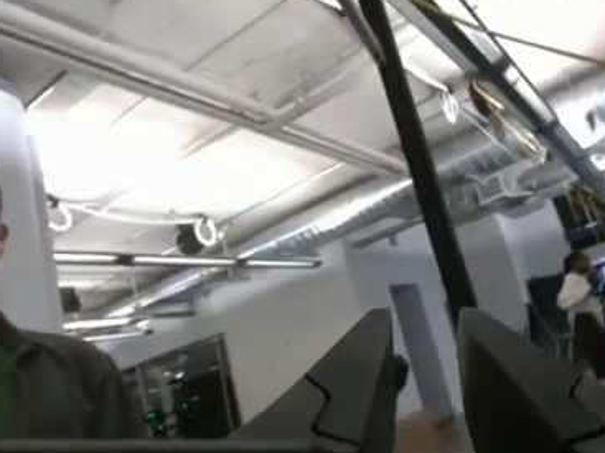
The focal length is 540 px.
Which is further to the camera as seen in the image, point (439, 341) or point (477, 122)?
point (439, 341)

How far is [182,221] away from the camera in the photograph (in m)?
5.505

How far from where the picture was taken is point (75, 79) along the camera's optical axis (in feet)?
11.281

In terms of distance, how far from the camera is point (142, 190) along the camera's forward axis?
15.643ft

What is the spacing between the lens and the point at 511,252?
5458 millimetres

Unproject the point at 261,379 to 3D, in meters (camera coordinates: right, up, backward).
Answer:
(-0.428, -1.682, -5.953)

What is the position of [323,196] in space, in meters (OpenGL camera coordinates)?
(0.247, 0.311, -5.697)

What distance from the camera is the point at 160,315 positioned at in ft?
20.464

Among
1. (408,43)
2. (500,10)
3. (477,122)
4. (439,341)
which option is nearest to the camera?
(500,10)

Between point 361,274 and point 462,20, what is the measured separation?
14.215 feet

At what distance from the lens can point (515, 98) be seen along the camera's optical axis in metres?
2.962

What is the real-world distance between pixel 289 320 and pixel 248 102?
295.7 centimetres

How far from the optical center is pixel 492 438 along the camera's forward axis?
0.085 metres

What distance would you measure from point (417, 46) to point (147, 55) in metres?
1.752

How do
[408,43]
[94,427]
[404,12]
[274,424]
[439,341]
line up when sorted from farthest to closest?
[439,341] → [408,43] → [404,12] → [94,427] → [274,424]

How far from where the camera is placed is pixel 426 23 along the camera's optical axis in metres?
2.193

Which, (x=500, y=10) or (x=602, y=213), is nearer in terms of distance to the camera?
(x=500, y=10)

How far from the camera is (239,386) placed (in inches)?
234.87

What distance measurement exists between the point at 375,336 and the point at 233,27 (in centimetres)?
351.5

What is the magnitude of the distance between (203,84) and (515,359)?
3757 mm

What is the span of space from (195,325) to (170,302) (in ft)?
1.261

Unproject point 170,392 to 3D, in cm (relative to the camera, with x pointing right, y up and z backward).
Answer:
(-139.6, -180.6, -600.5)

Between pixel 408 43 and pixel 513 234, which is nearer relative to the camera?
pixel 408 43
